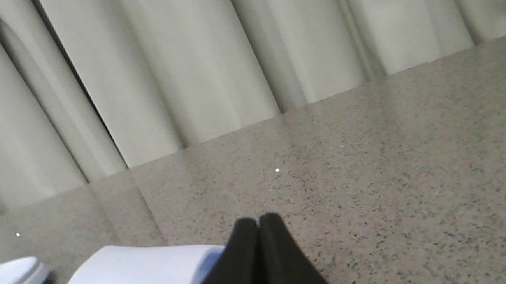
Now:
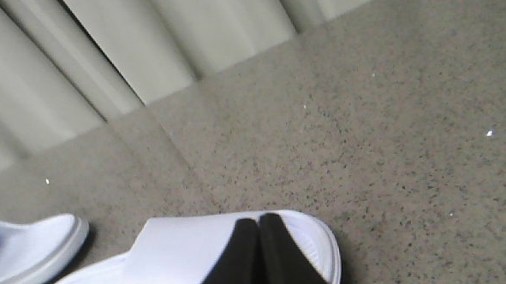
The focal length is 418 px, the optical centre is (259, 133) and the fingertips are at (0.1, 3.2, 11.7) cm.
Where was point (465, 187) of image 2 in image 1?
[409, 235]
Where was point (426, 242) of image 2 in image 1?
[369, 280]
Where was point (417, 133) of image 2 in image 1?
[373, 192]
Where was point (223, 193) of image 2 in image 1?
[187, 242]
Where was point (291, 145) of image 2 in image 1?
[259, 201]
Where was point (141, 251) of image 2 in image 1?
[91, 273]
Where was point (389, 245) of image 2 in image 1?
[335, 283]
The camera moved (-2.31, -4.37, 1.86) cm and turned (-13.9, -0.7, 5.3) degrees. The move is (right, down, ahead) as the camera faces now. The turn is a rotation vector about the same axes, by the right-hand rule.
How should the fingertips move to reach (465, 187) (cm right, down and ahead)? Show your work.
Match in image 1: (409, 235)
Lens distortion: small
Corrected for the turn = (409, 235) rotated by (13.9, 0.7, -5.3) degrees = (415, 118)
Parallax in y = 118 − 187 = -69 px
Pixels from centre = 118 − 133 = -15 px
Depth = (focal length × move down − pixels from centre × move ahead) / parallax = (418 × (-4.37) − (-15) × 1.86) / (-69) = (-1826.66 − (-27.9)) / (-69) = -1798.76 / (-69) = 26.1 cm
Right of the camera ≈ 12.7 cm
Down from the camera ≈ 3.4 cm
From the fingertips = (right, down, depth) − fingertips = (12.7, 3.4, 26.1) − (0.1, 3.2, 11.7) = (12.6, 0.2, 14.4) cm
Between the fingers? no
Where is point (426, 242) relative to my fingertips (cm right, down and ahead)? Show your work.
Match in image 1: (369, 280)
Lens distortion: small
Corrected for the turn = (369, 280) rotated by (13.9, 0.7, -5.3) degrees = (377, 163)
Parallax in y = 163 − 242 = -79 px
Pixels from centre = 163 − 133 = 30 px
Depth = (focal length × move down − pixels from centre × move ahead) / parallax = (418 × (-4.37) − 30 × 1.86) / (-79) = (-1826.66 − 55.8) / (-79) = -1882.46 / (-79) = 23.8 cm
Right of the camera = (x − centre x) × depth / focal length = (426 − 259) × 23.8 / 418 = 9.5 cm
Down from the camera = (y − centre y) × depth / focal length = (242 − 133) × 23.8 / 418 = 6.2 cm
From the fingertips = (right, down, depth) − fingertips = (9.5, 6.2, 23.8) − (0.1, 3.2, 11.7) = (9.4, 3.0, 12.1) cm
Between the fingers? no
